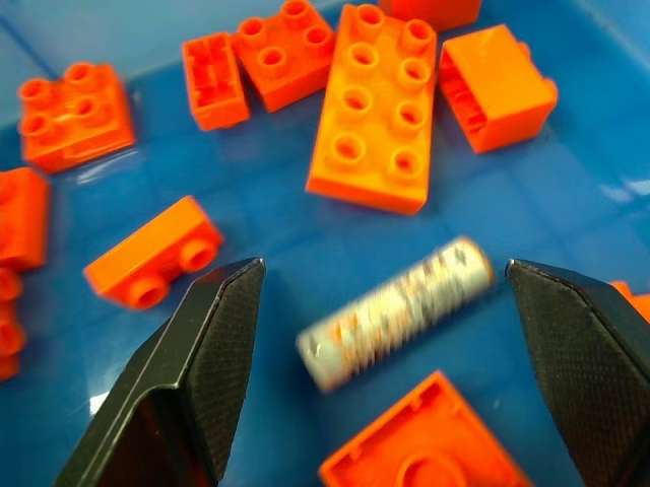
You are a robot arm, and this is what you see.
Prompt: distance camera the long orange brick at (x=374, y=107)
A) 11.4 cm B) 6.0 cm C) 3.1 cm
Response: A) 11.4 cm

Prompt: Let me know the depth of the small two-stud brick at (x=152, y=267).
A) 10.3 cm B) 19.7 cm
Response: A) 10.3 cm

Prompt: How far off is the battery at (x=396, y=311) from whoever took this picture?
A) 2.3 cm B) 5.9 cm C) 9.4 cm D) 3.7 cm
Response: C) 9.4 cm

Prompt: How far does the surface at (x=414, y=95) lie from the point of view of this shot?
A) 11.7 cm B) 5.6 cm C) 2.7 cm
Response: A) 11.7 cm

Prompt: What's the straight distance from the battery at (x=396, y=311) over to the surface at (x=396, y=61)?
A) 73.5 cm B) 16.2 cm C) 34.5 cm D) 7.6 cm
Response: D) 7.6 cm

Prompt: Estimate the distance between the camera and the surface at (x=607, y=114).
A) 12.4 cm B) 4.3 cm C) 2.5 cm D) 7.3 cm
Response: A) 12.4 cm

